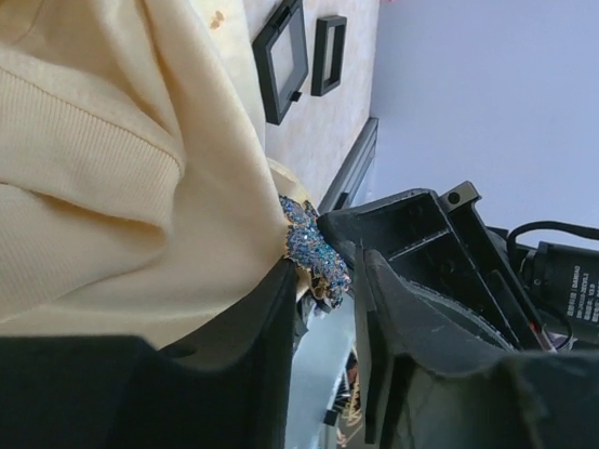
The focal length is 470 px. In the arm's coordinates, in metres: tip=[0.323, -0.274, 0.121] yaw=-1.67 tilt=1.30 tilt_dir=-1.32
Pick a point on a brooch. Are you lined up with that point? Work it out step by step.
Brooch: pixel (310, 253)
Going straight down, the gripper lands at: (210, 238)
Gap right in the image ≈ 0.005 m
Gap up in the image ≈ -0.003 m
Image right, in the arm's axes = (cos(yaw), sin(yaw)) = (cos(-1.67), sin(-1.67)) = (-0.099, -0.995)
Image up, in the arm's axes = (-sin(yaw), cos(yaw)) = (0.995, -0.099)
Move = gap right × image right + gap up × image up = 0.005 × (-0.099, -0.995) + (-0.003) × (0.995, -0.099) = (-0.003, -0.005) m
New position = tip + move = (0.323, -0.274) + (-0.003, -0.005) = (0.320, -0.279) m
Distance to move = √((-0.003)² + (-0.005)²) = 0.006 m
Lined up (within 0.02 m)? 0.006 < 0.02, so yes
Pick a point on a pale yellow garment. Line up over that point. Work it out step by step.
Pale yellow garment: pixel (71, 215)
Going straight down, the gripper lands at: (210, 238)
Gap right in the image ≈ -0.030 m
Gap up in the image ≈ 0.023 m
Image right, in the arm's axes = (cos(yaw), sin(yaw)) = (cos(-1.67), sin(-1.67)) = (-0.099, -0.995)
Image up, in the arm's axes = (-sin(yaw), cos(yaw)) = (0.995, -0.099)
Move = gap right × image right + gap up × image up = -0.030 × (-0.099, -0.995) + 0.023 × (0.995, -0.099) = (0.026, 0.028) m
New position = tip + move = (0.323, -0.274) + (0.026, 0.028) = (0.349, -0.246) m
Distance to move = √(0.026² + 0.028²) = 0.038 m
Lined up before the move (within 0.02 m)? 0.038 ≥ 0.02, so no
